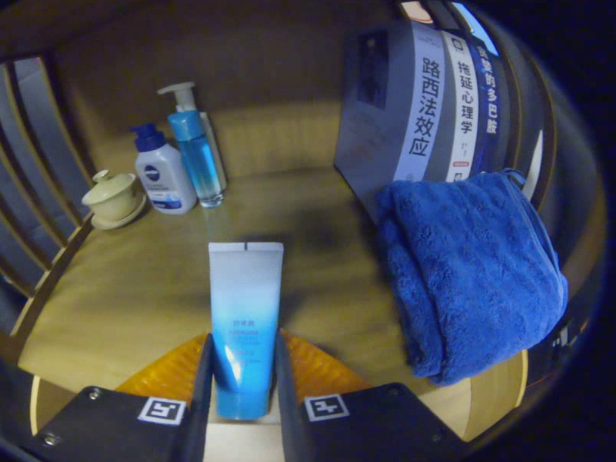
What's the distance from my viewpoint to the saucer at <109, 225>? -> Close to 25.7 cm.
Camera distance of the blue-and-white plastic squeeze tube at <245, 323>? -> That's 12.2 cm.
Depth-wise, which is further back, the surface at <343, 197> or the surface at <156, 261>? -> the surface at <343, 197>
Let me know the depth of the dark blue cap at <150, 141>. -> Close to 22.2 cm.
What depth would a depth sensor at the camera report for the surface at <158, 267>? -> The camera is 22.0 cm from the surface at <158, 267>.
